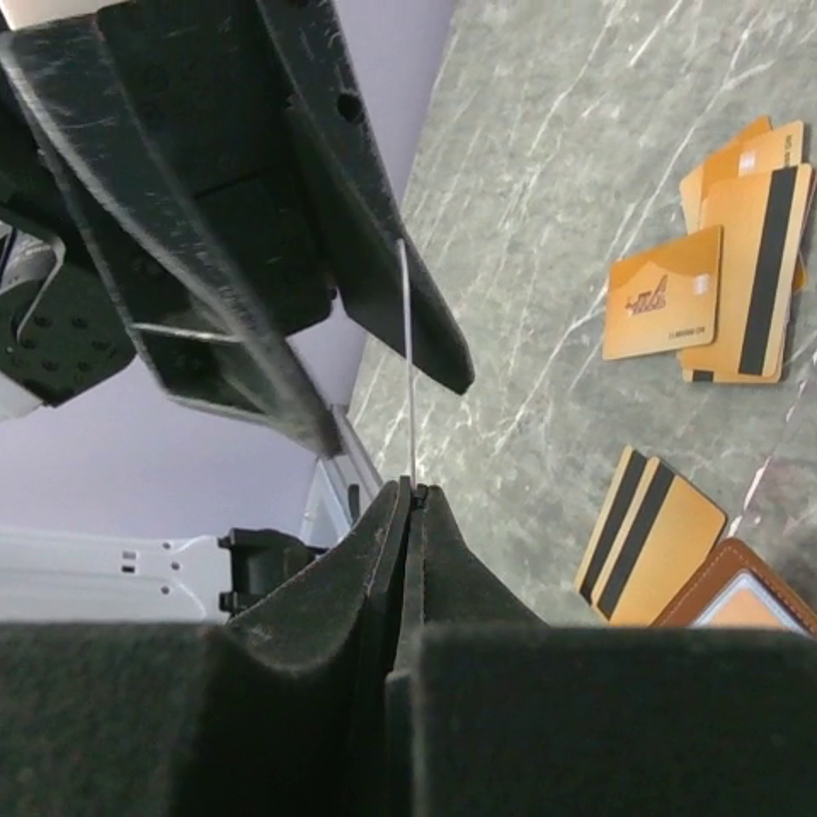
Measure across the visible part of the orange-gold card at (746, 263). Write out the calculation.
True span ≈ 8.6 cm
Edge pixels: (728, 375), (762, 174)
Span in pixels = √((762 − 728)² + (375 − 174)²) = 204 px
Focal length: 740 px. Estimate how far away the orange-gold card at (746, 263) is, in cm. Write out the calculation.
Depth = focal length × true span / span in pixels = 740 × 8.6 / 204 = 31.2 cm
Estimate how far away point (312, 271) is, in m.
0.229
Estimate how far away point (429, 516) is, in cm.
12.2
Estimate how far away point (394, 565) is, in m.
0.098
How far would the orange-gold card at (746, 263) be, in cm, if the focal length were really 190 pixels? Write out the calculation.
Depth = focal length × true span / span in pixels = 190 × 8.6 / 204 = 8.0 cm
